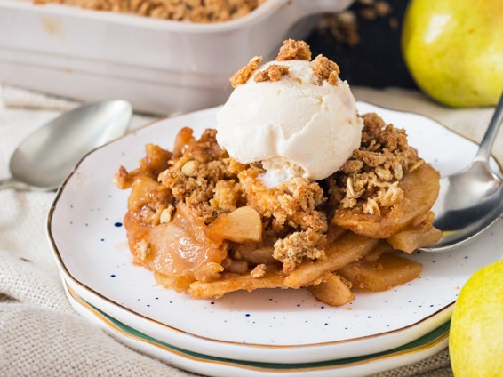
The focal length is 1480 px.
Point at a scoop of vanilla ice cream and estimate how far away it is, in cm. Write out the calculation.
Pixel: (291, 124)
Endpoints: (217, 124), (361, 124)
Span in pixels = 361 - 217 = 144 px
Real span ≈ 5.6 cm
Distance = focal length × real span / span in pixels = 1480 × 5.6 / 144 = 57.6 cm
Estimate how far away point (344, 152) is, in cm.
58.3
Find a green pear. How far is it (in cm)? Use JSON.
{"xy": [475, 41], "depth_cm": 74.0}
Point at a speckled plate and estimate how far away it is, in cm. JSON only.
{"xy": [258, 316], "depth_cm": 55.8}
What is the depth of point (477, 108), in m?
0.75
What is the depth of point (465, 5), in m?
0.75
